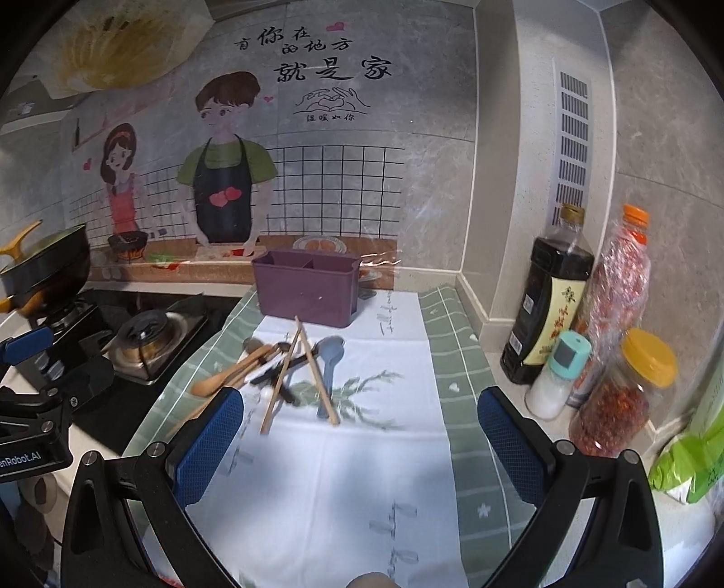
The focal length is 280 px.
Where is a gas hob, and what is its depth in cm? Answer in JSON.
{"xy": [150, 335], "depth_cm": 37.4}
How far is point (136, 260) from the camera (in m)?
0.630
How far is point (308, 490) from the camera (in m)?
0.228
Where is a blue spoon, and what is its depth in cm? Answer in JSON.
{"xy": [328, 367], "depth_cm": 39.7}
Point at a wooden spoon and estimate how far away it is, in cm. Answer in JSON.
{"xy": [222, 378], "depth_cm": 34.8}
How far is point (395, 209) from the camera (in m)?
0.538
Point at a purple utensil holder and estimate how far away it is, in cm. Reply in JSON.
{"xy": [308, 287], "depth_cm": 45.9}
